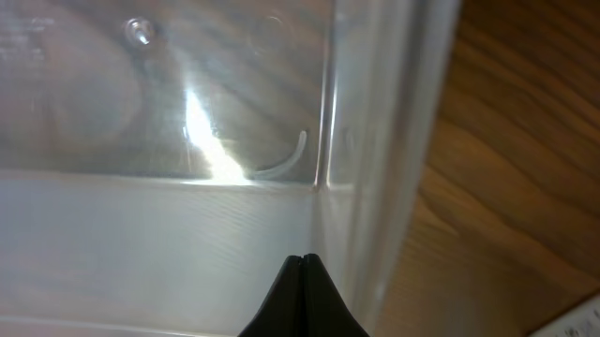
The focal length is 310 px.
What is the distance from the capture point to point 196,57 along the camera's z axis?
142 millimetres

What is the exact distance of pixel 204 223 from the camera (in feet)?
0.62

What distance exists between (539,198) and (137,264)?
0.25 metres

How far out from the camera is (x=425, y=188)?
16.4 cm

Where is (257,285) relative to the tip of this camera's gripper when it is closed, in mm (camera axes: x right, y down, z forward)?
(-28, 47, 116)

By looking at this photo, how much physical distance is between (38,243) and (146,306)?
88 millimetres

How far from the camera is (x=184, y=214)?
188 millimetres

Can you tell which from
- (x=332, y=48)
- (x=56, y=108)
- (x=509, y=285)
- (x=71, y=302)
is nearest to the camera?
(x=332, y=48)

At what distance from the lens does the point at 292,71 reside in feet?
0.46

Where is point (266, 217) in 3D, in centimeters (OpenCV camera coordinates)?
(-1.8, 3.0, 18.3)

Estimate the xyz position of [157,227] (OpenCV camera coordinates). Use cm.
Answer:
(-9.0, 3.9, 19.5)

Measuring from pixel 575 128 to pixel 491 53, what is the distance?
57 mm

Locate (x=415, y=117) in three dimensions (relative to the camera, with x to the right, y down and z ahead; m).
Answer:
(0.057, -0.024, 0.146)

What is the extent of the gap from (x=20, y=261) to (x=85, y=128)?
5.49 inches

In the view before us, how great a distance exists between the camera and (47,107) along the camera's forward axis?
0.532 ft

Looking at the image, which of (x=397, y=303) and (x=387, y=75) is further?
(x=397, y=303)

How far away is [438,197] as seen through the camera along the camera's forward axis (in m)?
0.17

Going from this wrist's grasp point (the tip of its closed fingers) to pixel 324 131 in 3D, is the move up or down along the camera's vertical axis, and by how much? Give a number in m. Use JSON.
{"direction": "up", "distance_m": 0.053}

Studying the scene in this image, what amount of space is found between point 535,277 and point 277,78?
19.6 centimetres

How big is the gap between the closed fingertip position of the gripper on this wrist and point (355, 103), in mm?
88

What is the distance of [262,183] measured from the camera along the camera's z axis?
172mm

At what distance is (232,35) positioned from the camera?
136 millimetres

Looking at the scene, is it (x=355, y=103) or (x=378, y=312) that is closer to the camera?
(x=355, y=103)

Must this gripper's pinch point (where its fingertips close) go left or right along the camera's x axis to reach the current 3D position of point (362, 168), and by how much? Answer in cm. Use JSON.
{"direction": "right", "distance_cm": 3.5}

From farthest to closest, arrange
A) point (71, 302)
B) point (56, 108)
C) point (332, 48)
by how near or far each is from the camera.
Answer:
point (71, 302), point (56, 108), point (332, 48)

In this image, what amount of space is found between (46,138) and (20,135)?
0.02m

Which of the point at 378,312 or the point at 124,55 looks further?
the point at 378,312
